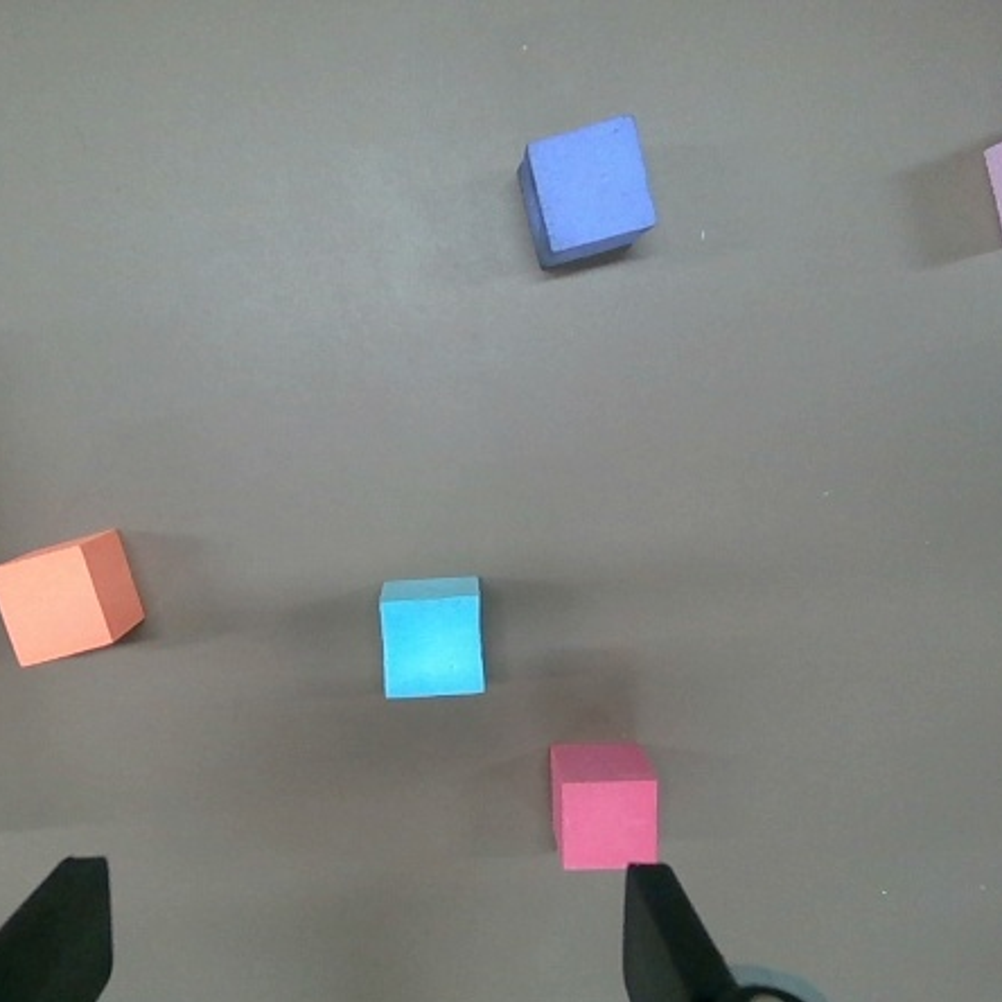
### Where along the depth axis is the block at x=66, y=596, counting from the camera?
It's roughly 51.4 centimetres from the lens.

### would the block at x=66, y=596 be more than 5 centimetres across
yes

### would the pink cube at x=603, y=784 be more than 4.4 centimetres across
yes

### From where this photo was taken, how far away is the pink cube at x=603, y=784?
Close to 52.5 centimetres.

